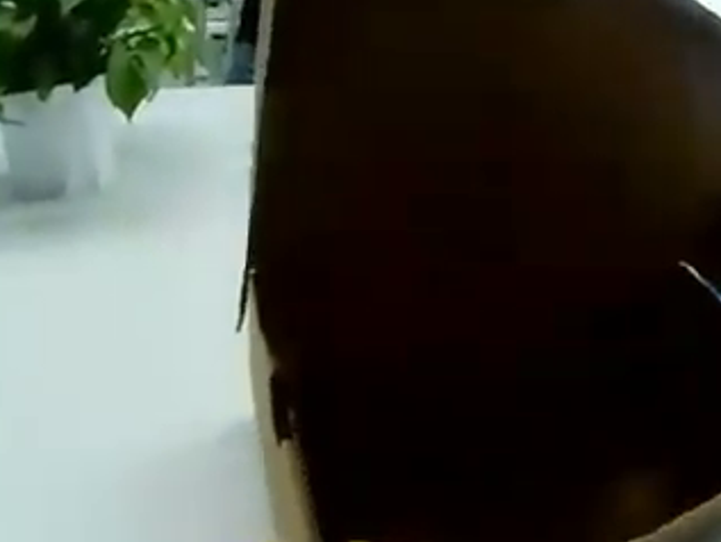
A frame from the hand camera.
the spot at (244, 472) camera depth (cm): 21.5
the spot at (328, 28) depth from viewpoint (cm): 14.0
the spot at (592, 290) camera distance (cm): 26.3
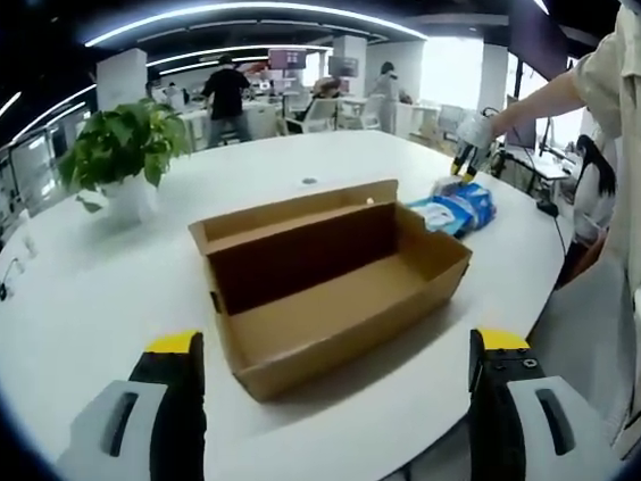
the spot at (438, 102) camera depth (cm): 431.5
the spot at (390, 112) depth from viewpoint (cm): 316.5
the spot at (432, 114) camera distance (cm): 404.1
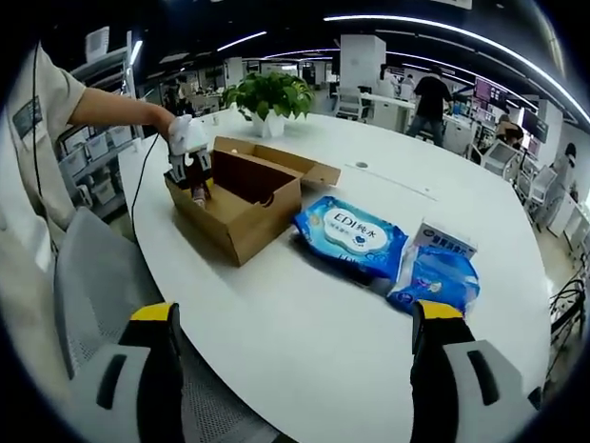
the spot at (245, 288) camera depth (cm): 27.6
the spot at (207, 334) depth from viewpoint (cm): 21.7
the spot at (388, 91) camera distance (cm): 395.2
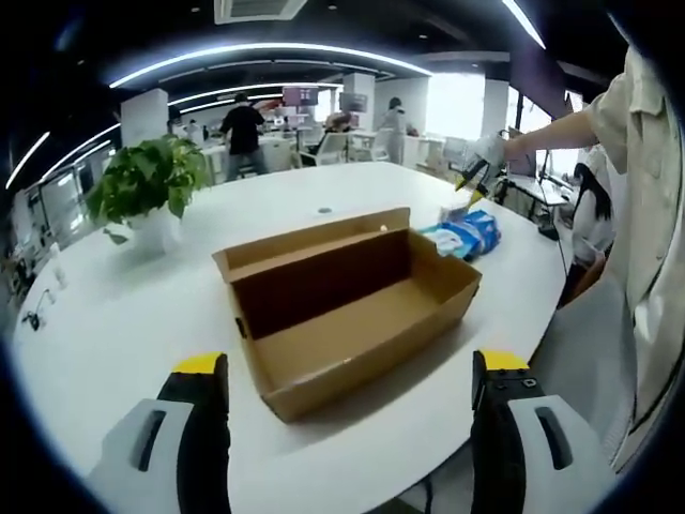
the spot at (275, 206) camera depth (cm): 66.9
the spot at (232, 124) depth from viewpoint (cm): 205.5
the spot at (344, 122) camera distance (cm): 236.5
